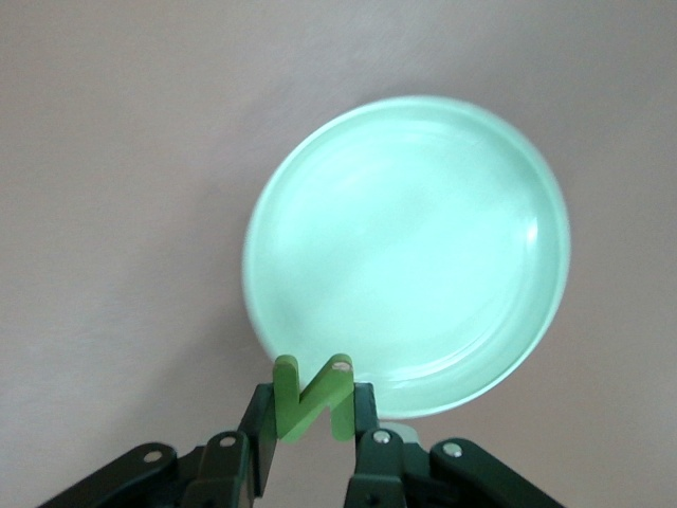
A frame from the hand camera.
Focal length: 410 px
From this vantage point, how far off is pixel <190, 414> (inches)? Round it. Number only.
Answer:
11
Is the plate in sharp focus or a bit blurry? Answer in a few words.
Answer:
A bit blurry
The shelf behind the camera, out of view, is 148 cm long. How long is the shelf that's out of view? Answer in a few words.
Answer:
148 cm
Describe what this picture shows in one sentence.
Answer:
A black gripper holds a green piece shaped like a letter N or M above a pale mint plate on a plain greyish surface.
Estimate the camera's range to the mint green plate at <407, 243>. [inches] Round it. Number only.
Answer:
10
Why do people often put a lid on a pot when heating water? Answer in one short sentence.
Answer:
A lid keeps the heat in so the water boils faster.
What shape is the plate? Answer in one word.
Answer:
Round
